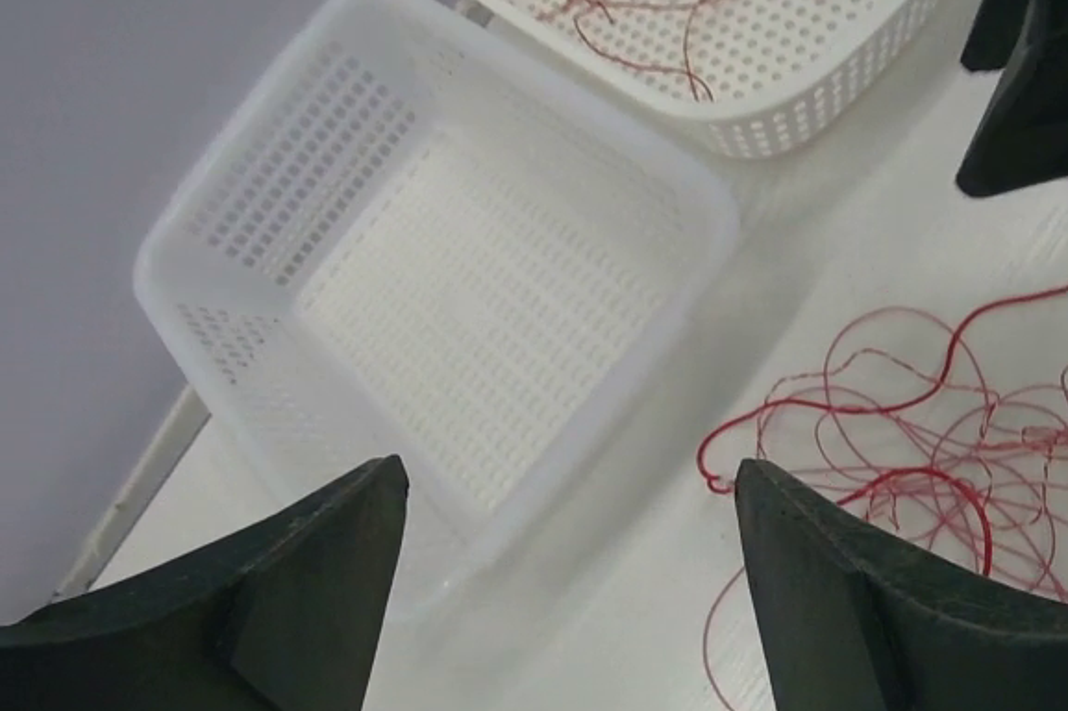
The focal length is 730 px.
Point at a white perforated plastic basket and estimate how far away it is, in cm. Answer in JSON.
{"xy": [430, 256], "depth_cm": 50.7}
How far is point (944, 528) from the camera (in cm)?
34.3
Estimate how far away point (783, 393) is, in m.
0.390
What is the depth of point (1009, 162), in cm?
22.1
